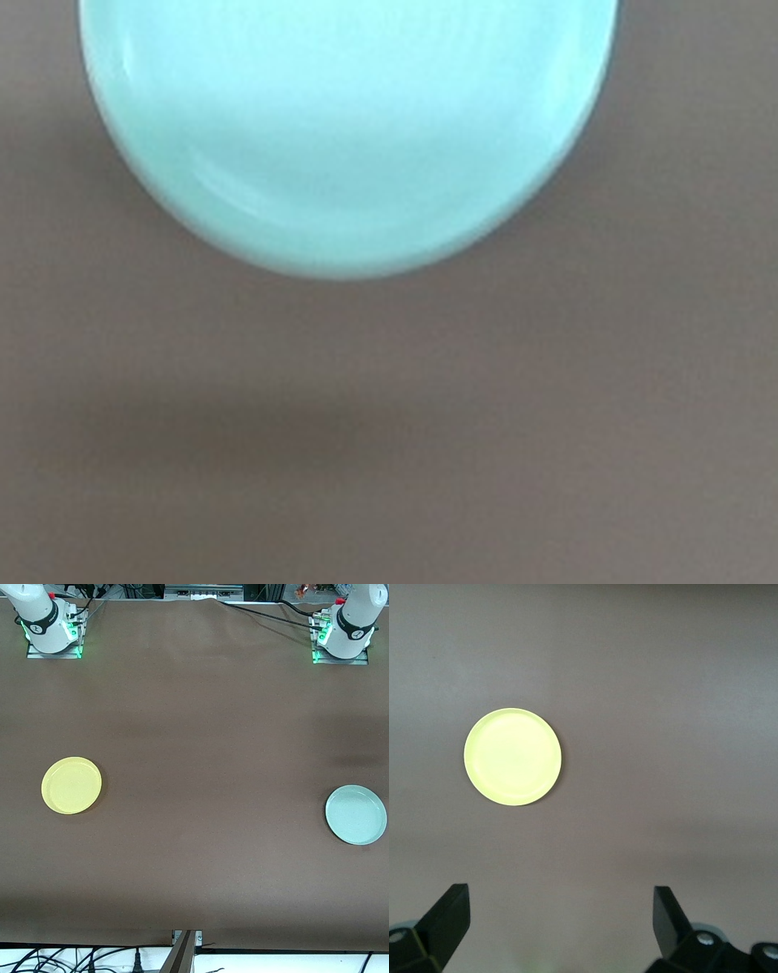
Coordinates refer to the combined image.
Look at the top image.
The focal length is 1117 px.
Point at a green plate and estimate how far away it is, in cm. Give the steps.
Pixel: (351, 13)
Edge pixels: (81, 18), (615, 18)
Apparent size = 615 - 81 = 534 px
Physical size ~ 18.9 cm
Depth = focal length * physical size / apparent size = 1117 * 18.9 / 534 = 39.5 cm
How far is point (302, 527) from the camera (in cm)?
49.0
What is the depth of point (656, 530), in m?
0.485
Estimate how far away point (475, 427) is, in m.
0.466
